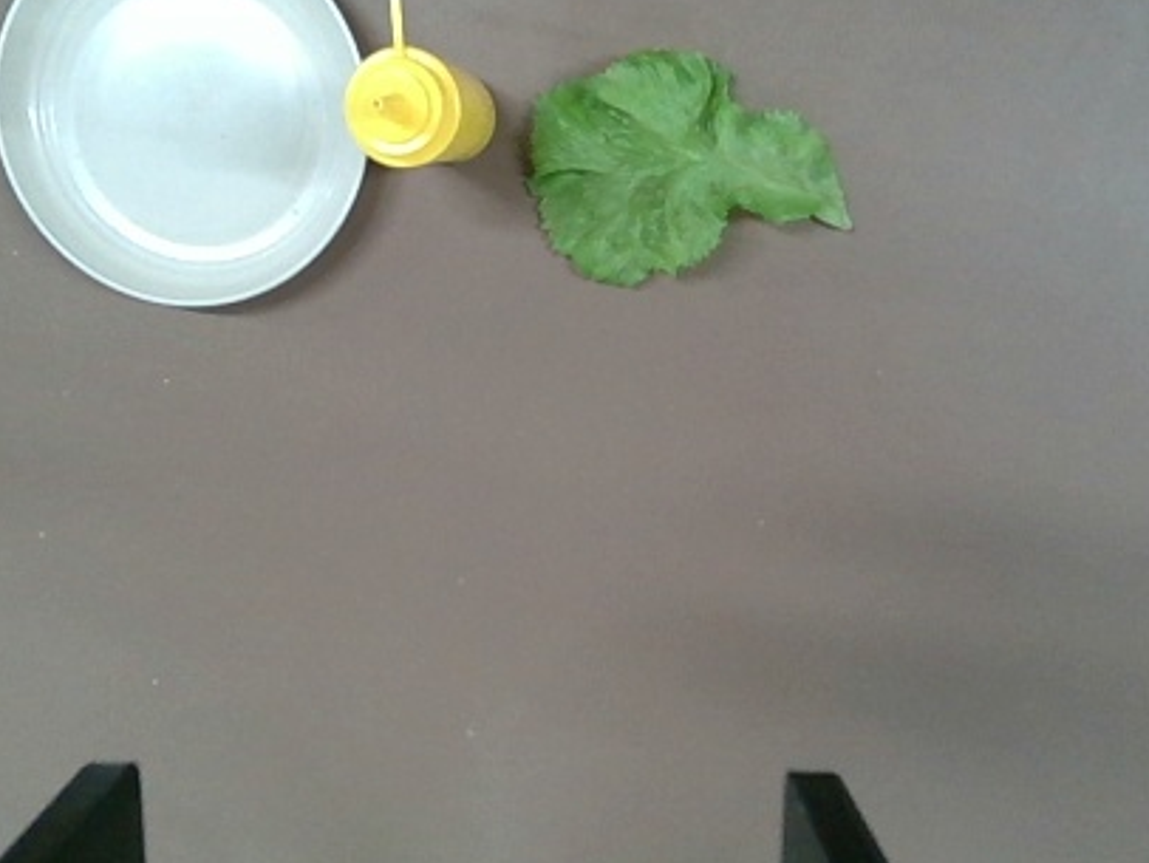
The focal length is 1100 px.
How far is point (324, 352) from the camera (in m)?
0.609
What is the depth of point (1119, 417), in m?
0.591
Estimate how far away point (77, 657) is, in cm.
65.7
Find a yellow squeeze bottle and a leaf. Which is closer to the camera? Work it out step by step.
Yellow squeeze bottle: pixel (414, 108), depth ≈ 43.0 cm
Leaf: pixel (646, 151), depth ≈ 56.3 cm
Compare the depths: 43.0 < 56.3
Closer to the camera: yellow squeeze bottle
